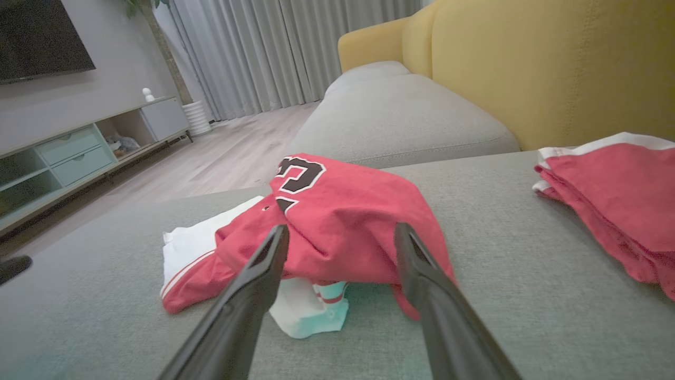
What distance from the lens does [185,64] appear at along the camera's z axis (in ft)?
10.877

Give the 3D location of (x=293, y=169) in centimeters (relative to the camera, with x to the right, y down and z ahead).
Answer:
(-3.9, -3.6, 22.5)

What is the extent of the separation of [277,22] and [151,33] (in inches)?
55.05

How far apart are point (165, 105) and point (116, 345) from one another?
297.4 cm

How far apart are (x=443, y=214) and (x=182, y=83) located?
140.46 inches

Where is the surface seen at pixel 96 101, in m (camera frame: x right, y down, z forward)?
(-2.108, -0.963, 2.184)

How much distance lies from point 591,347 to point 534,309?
0.103ft

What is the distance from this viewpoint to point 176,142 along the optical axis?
3021 millimetres

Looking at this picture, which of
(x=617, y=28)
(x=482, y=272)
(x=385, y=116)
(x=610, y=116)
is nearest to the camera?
(x=482, y=272)

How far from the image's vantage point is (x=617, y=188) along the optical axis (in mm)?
178

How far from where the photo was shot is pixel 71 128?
66.95 inches

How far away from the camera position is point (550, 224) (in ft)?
0.698

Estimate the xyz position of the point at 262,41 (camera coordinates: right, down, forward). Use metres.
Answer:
(-0.937, -2.127, 3.208)

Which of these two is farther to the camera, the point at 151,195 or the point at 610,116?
the point at 151,195

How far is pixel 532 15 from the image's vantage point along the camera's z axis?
46.6cm

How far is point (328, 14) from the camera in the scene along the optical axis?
3.012 meters

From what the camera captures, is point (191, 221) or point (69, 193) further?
point (69, 193)

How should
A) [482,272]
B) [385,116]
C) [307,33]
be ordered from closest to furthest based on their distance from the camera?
[482,272] → [385,116] → [307,33]

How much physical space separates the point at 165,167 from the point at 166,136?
50.1 centimetres

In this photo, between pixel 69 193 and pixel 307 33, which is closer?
pixel 69 193

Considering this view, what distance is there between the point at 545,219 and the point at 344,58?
2908mm

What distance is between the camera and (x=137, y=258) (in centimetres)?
30.5

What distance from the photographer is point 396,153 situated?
54.1 centimetres
